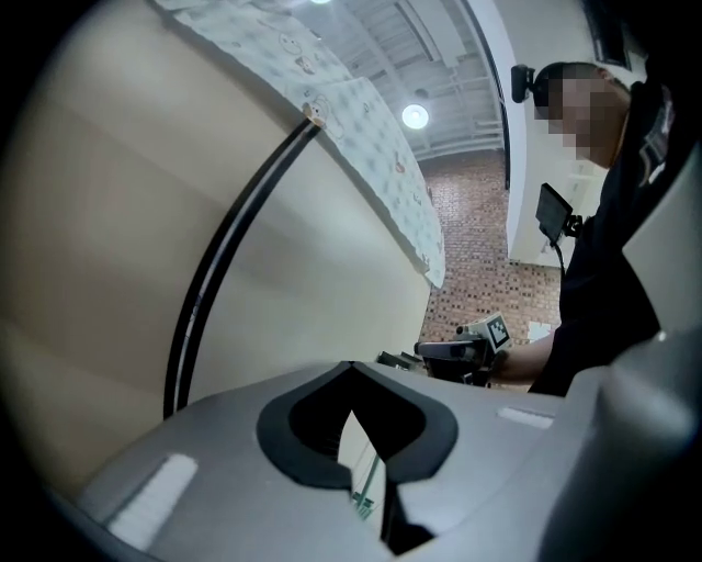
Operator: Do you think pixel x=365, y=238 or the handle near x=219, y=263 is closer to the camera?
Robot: The handle near x=219, y=263
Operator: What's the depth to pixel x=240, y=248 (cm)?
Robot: ~18.5 centimeters
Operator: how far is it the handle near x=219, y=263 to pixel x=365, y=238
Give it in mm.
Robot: ~294 millimeters
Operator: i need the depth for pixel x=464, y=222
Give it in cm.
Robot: ~241.4 centimeters
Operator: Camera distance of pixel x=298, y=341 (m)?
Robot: ~0.262 meters
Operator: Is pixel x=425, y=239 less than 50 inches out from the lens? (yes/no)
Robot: Yes
